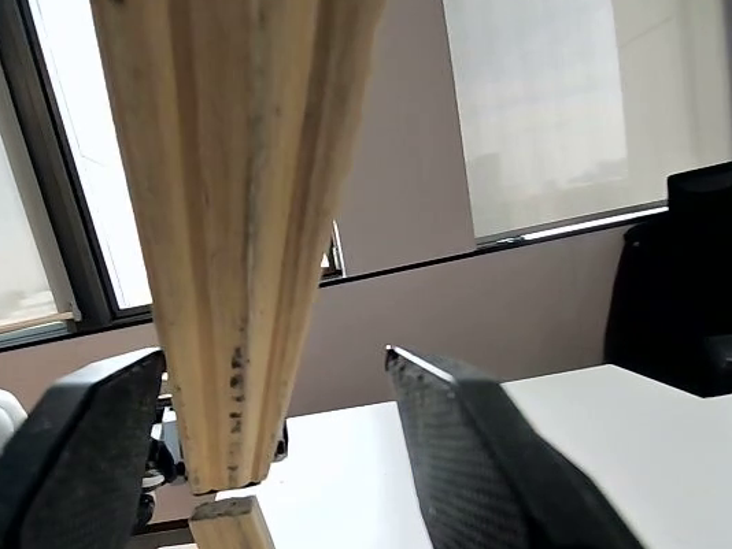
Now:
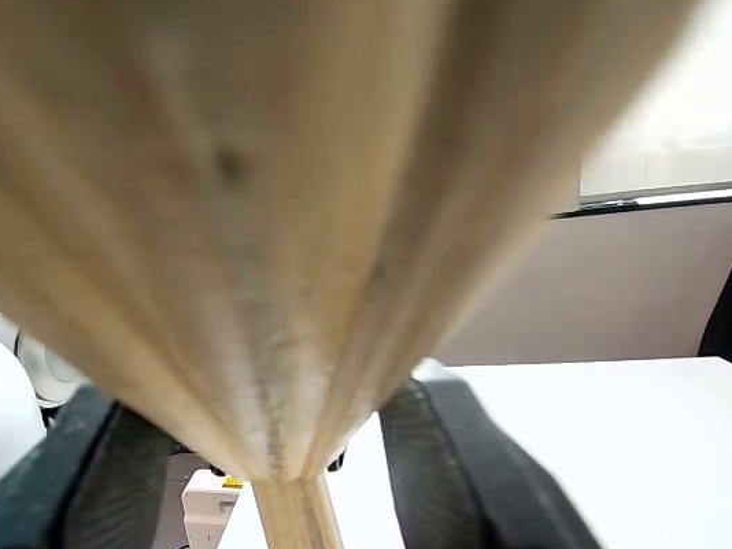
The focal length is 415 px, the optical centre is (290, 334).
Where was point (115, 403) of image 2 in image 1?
on the gripper
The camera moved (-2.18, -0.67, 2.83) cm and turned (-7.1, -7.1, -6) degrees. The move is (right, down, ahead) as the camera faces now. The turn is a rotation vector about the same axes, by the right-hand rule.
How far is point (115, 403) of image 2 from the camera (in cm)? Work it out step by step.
Match in image 1: it moves with the camera, so can't triangulate
Depth ~ 6.9 cm
